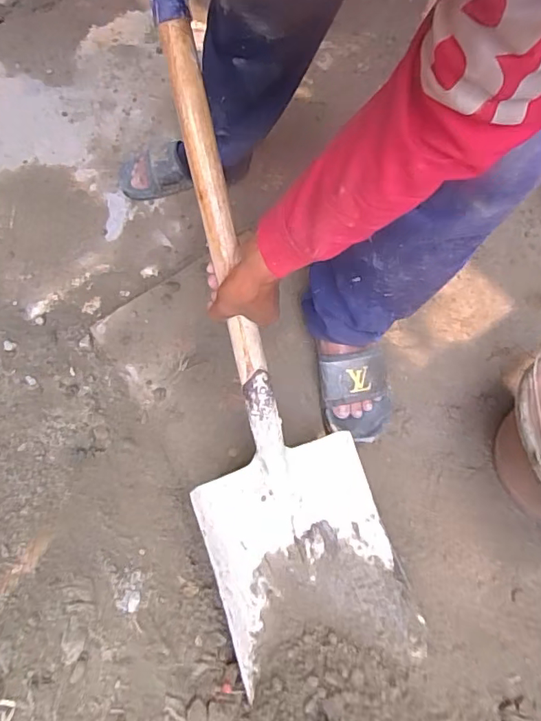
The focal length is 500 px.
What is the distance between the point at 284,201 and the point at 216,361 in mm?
404

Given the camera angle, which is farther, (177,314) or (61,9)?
(61,9)

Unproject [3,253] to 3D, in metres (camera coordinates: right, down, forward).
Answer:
(-0.487, -0.198, 0.851)

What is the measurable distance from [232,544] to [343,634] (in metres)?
0.17

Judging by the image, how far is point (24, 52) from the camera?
105.3cm

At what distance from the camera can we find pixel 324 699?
63.8 centimetres

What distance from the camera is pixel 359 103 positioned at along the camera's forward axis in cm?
115.4

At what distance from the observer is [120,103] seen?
1020 mm

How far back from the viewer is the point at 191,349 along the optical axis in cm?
81.5

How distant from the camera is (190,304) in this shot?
0.85 m

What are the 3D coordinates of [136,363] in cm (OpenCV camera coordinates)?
(-21.7, -0.2, 79.9)

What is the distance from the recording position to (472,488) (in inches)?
31.80

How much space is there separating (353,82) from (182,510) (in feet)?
3.46

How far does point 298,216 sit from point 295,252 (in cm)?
3.7

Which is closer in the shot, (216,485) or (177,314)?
(216,485)

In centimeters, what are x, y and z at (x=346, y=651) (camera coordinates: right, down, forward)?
(8.6, 33.6, 68.7)

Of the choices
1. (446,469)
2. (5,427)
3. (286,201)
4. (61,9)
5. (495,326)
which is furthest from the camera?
(61,9)

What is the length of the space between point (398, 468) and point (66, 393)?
0.51 m

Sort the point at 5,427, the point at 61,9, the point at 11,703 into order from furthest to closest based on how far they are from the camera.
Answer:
the point at 61,9 → the point at 5,427 → the point at 11,703

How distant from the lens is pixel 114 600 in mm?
643

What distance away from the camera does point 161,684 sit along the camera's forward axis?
24.46 inches

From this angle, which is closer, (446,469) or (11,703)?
(11,703)

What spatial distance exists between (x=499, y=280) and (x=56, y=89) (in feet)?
3.36
